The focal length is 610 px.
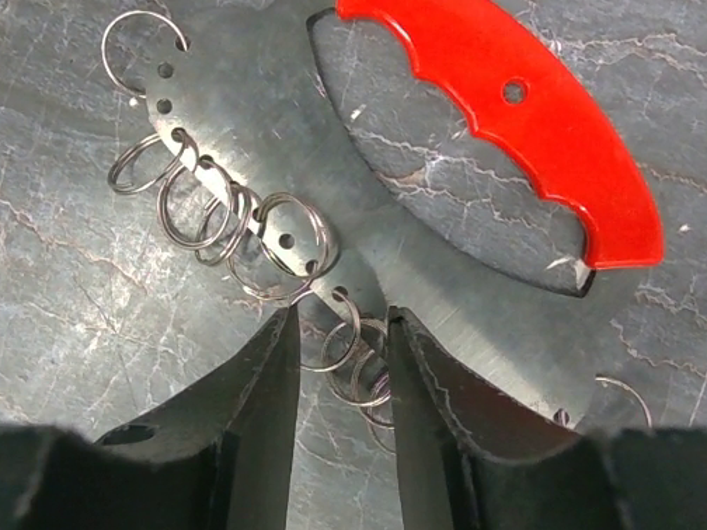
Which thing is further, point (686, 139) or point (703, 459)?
point (686, 139)

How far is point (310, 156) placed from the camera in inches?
6.33

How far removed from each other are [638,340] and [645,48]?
0.08 metres

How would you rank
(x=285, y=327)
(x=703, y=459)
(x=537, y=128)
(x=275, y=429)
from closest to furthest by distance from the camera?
(x=703, y=459), (x=275, y=429), (x=285, y=327), (x=537, y=128)

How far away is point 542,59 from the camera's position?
0.519ft

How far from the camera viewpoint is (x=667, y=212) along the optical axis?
0.17 metres

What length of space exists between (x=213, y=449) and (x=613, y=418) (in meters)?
0.14

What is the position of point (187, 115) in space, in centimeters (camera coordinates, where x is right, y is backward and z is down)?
(-4.4, -16.1, -4.0)

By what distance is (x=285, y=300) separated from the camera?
168 mm

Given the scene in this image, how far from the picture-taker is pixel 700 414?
169mm

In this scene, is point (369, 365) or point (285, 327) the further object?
point (369, 365)

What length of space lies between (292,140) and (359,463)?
9.1cm

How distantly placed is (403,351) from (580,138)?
8.1cm

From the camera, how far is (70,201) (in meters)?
0.17

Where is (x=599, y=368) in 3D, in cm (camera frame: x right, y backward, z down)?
(6.8, -16.9, 2.9)

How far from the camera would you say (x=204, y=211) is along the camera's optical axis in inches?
6.58

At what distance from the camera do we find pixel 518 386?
0.17 m

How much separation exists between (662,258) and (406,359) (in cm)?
9.2

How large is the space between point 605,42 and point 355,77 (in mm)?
68

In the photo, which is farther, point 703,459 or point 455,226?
point 455,226

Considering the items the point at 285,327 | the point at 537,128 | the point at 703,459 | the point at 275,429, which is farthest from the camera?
the point at 537,128

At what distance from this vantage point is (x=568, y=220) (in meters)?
0.17

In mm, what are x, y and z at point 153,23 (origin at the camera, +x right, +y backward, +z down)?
(-55, -163, -66)
